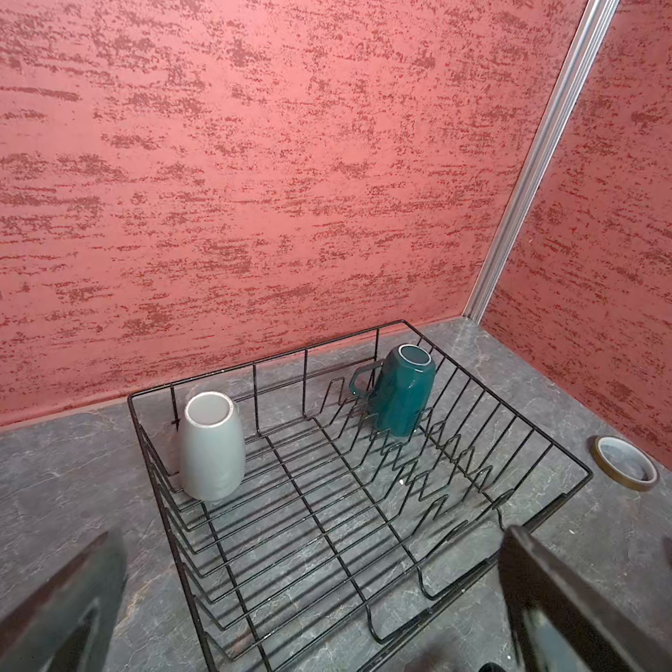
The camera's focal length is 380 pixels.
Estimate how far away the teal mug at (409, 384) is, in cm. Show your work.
Actual span: about 12.0 cm
Edge pixels: (369, 412), (435, 366)
Span in the image = sqrt((435 - 369)^2 + (412 - 366)^2) = 80 px
Distance from the camera = focal length * actual span / span in the image = 380 * 12.0 / 80 = 57.0 cm
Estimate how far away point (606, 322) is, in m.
0.732
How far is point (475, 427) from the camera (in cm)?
64.5
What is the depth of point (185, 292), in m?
0.561
